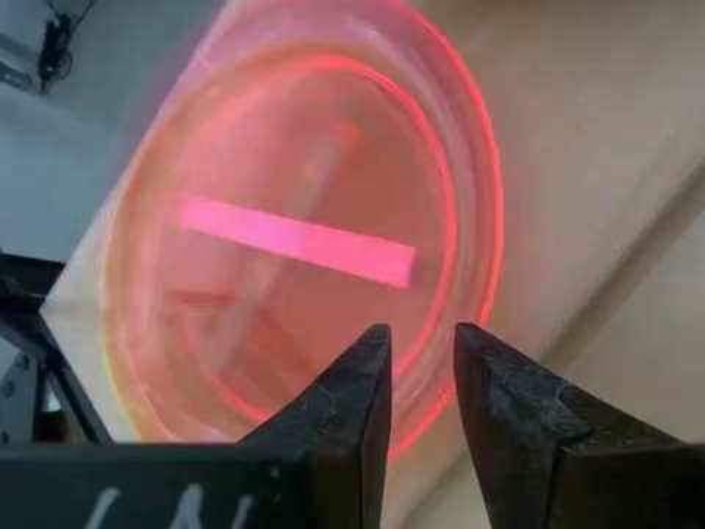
is point (71, 24) behind point (436, 338) depth-wise
Yes or no?
yes

Camera-to-point (75, 24) range? I need it in centimeters.
Approximately 200.5 centimeters.

Quick one: depth of point (102, 196)? I need it in centimeters.
The camera is 173.4 centimeters from point (102, 196).

Does point (171, 281) sit beyond the 11 centimeters mark from the camera? Yes or no?
yes

